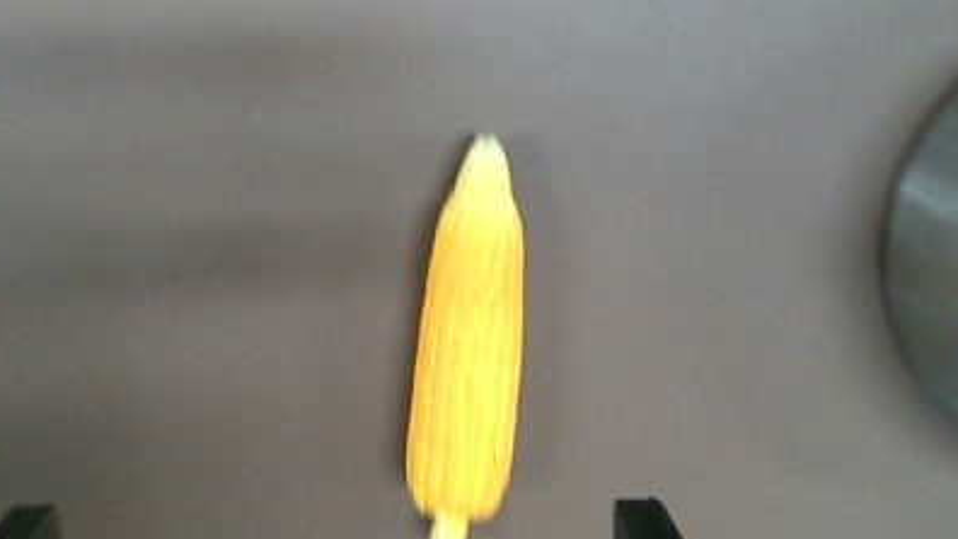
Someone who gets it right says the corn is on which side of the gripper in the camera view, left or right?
right

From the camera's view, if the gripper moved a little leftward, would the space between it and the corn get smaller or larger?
larger

